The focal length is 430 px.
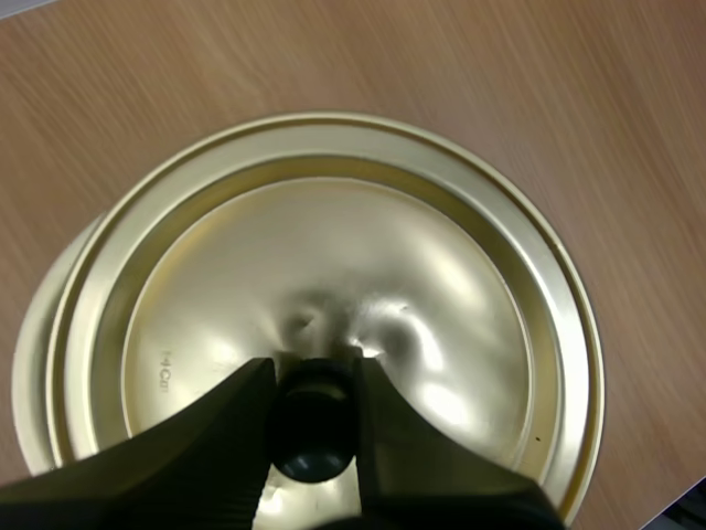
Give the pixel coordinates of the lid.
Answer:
[321,299]

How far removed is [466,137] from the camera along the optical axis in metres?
0.267

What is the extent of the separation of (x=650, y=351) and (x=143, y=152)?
339 millimetres

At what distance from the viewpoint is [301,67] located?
24.6 centimetres

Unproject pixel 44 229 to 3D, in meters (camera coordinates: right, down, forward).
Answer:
(-0.161, -0.018, 0.217)

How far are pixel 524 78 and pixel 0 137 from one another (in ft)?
0.983

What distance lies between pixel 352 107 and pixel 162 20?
112 millimetres

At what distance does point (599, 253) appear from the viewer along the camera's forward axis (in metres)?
0.284

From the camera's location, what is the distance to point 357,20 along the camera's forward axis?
0.834 feet

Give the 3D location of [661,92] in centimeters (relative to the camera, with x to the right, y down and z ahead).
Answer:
(21.2, -12.1, 30.0)

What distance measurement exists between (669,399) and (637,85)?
21.7 cm

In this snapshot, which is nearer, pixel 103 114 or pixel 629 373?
pixel 103 114

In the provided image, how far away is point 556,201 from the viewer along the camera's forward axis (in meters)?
0.279

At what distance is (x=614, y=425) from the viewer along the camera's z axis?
28.1 centimetres

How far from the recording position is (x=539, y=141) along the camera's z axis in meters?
0.278

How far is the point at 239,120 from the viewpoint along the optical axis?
0.238 metres

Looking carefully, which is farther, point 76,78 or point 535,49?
point 535,49
